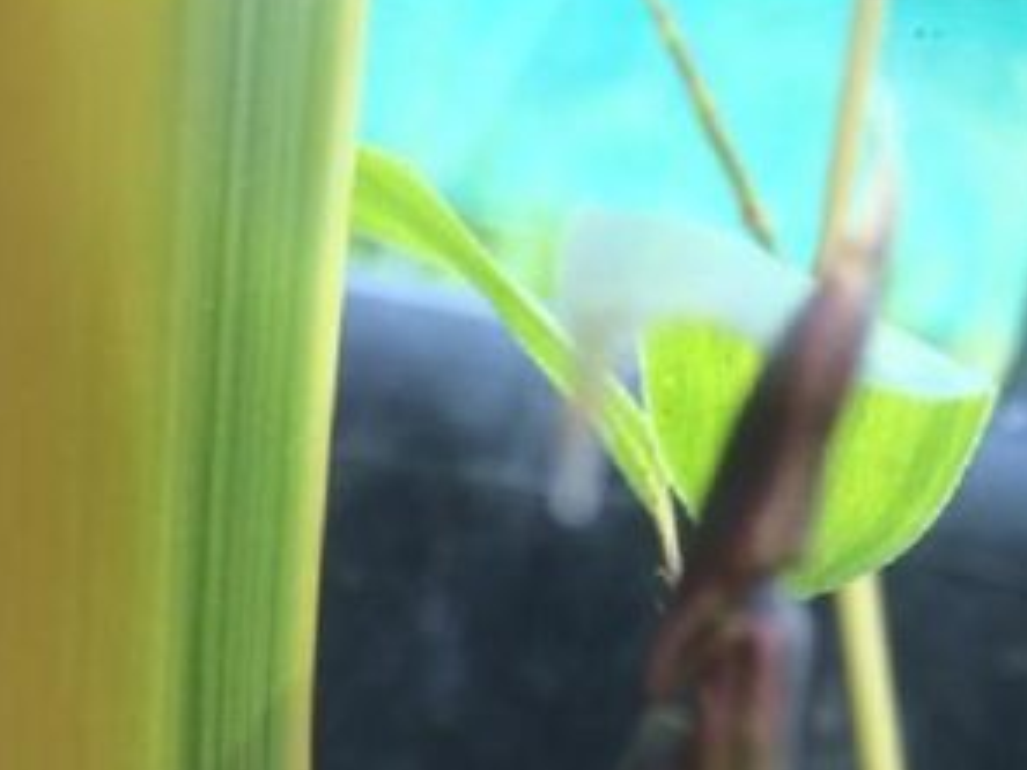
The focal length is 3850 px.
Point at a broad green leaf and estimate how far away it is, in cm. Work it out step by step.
Location: (723, 355)
Opposite edges: (570, 237), (945, 501)
Apparent size = √((945 - 570)² + (501 - 237)²) = 459 px
Physical size ≈ 2.6 cm
Depth = focal length · physical size / apparent size = 3850 · 2.6 / 459 = 21.8 cm
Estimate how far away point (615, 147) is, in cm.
24.3
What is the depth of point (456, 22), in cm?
23.6
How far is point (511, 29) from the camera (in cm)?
23.8
